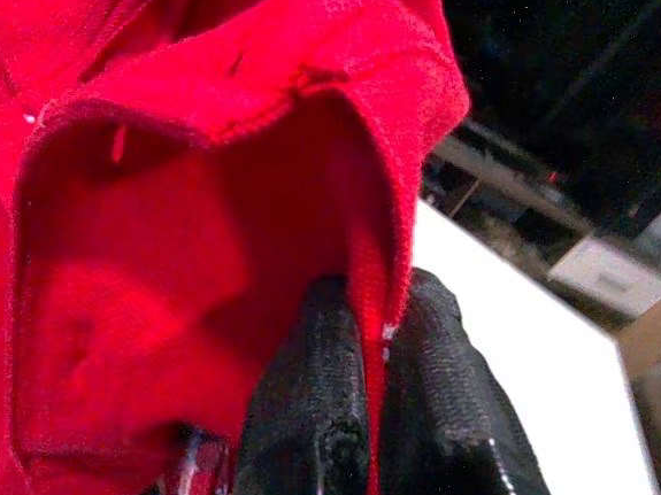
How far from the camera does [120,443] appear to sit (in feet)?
0.38

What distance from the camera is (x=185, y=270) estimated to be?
109 millimetres

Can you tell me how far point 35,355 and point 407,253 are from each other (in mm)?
90

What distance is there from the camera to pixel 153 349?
10.9 centimetres

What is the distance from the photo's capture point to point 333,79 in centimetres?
7.0

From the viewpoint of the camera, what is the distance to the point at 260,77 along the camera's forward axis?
0.07 meters

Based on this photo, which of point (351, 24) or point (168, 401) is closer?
point (351, 24)

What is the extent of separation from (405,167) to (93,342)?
84mm

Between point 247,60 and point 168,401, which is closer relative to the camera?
point 247,60

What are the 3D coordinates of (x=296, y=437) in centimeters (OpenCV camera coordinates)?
(-0.4, 2.4, 5.7)

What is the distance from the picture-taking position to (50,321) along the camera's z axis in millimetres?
103

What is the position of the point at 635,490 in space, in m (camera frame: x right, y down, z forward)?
(0.286, 0.229, 0.440)

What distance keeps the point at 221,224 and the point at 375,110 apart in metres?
0.05

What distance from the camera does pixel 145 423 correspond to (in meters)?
0.11

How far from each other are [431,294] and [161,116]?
4.9cm

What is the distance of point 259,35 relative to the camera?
0.08 m
